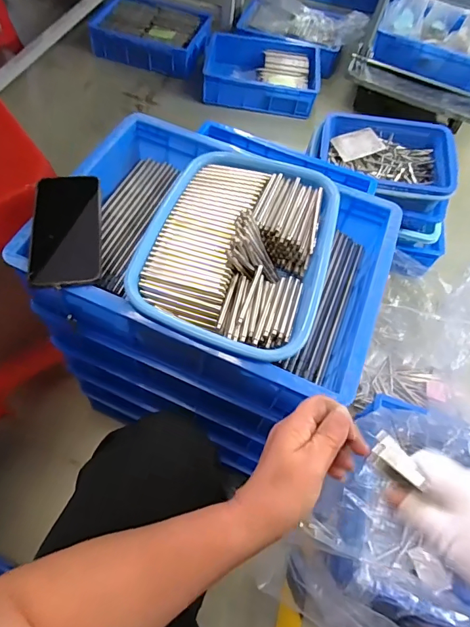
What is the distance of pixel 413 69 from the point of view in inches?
54.93

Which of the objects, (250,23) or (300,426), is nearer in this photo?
(300,426)

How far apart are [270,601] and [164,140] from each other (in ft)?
2.55

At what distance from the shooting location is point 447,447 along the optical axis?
70.2 centimetres

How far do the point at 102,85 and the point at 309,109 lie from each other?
775 millimetres

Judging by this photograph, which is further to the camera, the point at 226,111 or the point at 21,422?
the point at 226,111

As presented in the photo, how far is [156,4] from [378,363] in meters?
1.57

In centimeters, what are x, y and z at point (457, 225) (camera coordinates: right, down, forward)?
(78.7, -31.5, 152.2)

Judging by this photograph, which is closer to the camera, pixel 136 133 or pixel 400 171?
pixel 136 133

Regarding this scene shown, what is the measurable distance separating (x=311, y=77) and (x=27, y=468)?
1479mm

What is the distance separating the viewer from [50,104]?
1551 millimetres

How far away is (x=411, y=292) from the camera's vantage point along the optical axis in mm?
1093

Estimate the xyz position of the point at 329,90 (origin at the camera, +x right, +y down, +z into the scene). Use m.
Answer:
(0.348, -0.833, 1.549)

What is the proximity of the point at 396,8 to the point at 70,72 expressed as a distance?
115.7 cm

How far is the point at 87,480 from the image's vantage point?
42.4cm

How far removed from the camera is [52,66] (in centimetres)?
153.5

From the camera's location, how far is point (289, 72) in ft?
4.97

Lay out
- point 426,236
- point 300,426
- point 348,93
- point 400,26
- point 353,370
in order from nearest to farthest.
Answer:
point 300,426
point 353,370
point 426,236
point 400,26
point 348,93

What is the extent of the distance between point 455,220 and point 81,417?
141.1 centimetres

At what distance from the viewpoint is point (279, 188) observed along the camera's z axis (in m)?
0.55

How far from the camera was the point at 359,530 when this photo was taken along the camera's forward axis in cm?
70.9

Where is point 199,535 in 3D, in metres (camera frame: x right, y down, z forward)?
(-0.028, 0.170, 0.320)

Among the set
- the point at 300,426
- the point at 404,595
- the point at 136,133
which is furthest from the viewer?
the point at 404,595
